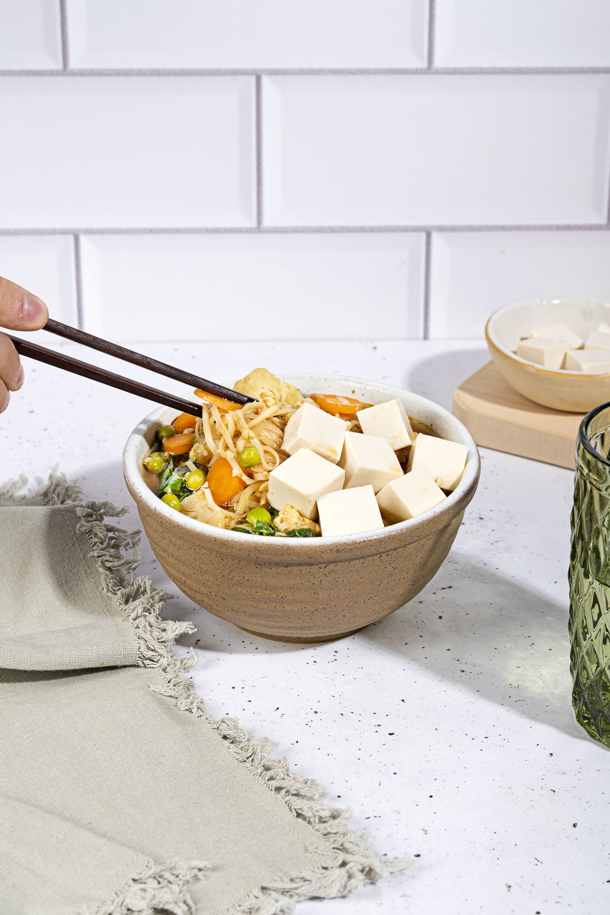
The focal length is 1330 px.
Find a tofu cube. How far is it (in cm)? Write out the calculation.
Position in the image: (303, 482)
Endpoints: (267, 497), (339, 467)
Span in the image = √((339 - 267)² + (497 - 467)²) = 78 px
Real span ≈ 3.3 cm
Distance = focal length × real span / span in the image = 1330 × 3.3 / 78 = 56.3 cm
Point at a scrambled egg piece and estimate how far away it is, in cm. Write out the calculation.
Position in the image: (268, 388)
Endpoints: (236, 382), (303, 399)
Span in the image = √((303 - 236)² + (399 - 382)²) = 69 px
Real span ≈ 3.3 cm
Distance = focal length × real span / span in the image = 1330 × 3.3 / 69 = 63.6 cm
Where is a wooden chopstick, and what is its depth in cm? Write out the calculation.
Position in the image: (143, 361)
Endpoints: (46, 325), (250, 402)
Span in the image = √((250 - 46)² + (402 - 325)²) = 218 px
Real span ≈ 9.7 cm
Distance = focal length × real span / span in the image = 1330 × 9.7 / 218 = 59.2 cm
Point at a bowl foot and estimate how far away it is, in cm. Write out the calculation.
Position in the image: (300, 640)
Endpoints: (238, 627), (358, 631)
Span in the image = √((358 - 238)² + (631 - 627)²) = 120 px
Real span ≈ 5.3 cm
Distance = focal length × real span / span in the image = 1330 × 5.3 / 120 = 58.7 cm
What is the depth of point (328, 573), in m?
0.53
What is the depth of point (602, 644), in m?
0.51
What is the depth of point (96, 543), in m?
0.62
